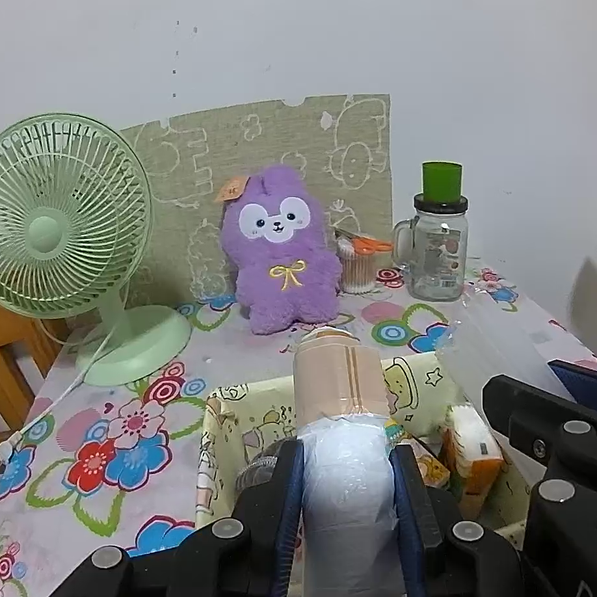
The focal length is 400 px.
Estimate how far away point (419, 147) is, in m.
0.550
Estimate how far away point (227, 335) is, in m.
0.510
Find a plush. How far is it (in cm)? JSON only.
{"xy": [289, 272], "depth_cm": 47.6}
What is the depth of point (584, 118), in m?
0.565
